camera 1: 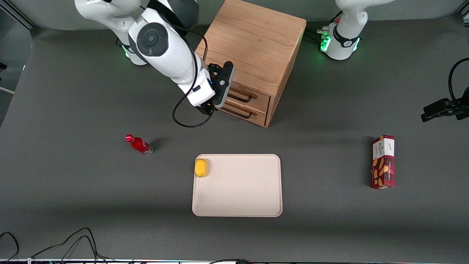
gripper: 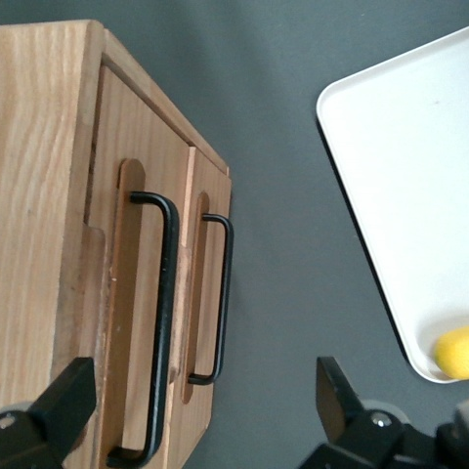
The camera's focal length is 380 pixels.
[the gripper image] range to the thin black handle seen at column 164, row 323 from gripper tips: 8 cm
